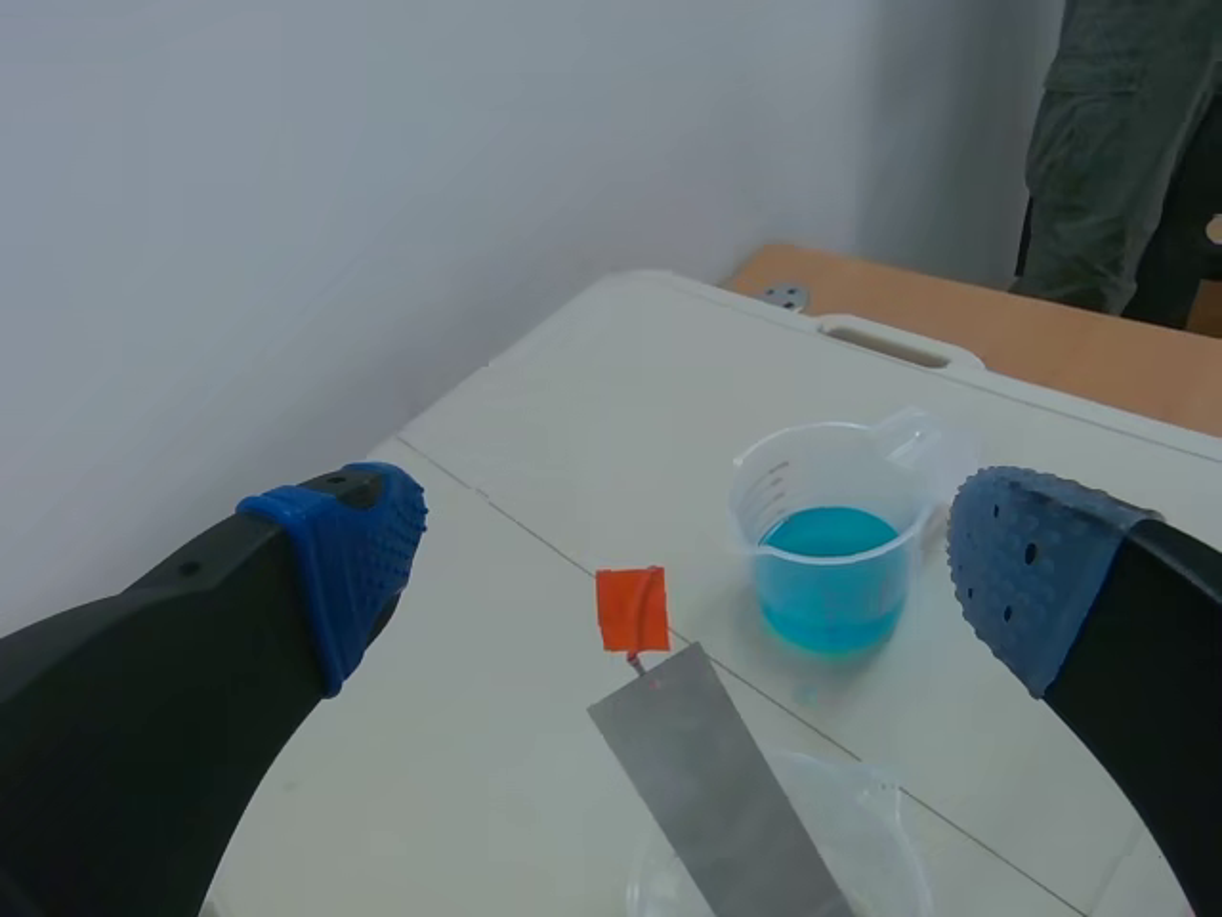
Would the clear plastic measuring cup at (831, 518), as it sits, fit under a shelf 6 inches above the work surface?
Yes

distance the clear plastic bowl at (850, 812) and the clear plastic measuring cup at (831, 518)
I get 5.9 inches.

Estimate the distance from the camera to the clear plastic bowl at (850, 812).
About 12.7 inches.

